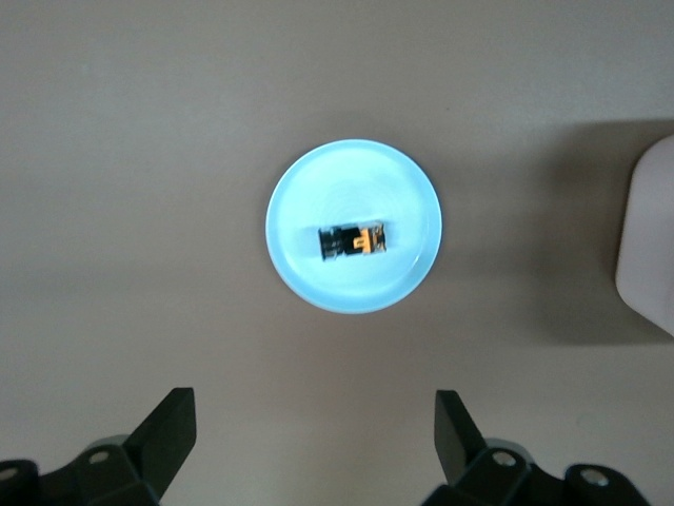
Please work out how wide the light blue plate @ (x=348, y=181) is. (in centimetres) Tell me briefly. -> Measured across, the light blue plate @ (x=348, y=181) comes to 18.6 centimetres.
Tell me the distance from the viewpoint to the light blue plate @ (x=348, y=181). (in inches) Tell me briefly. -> The light blue plate @ (x=348, y=181) appears at a camera distance of 17.0 inches.
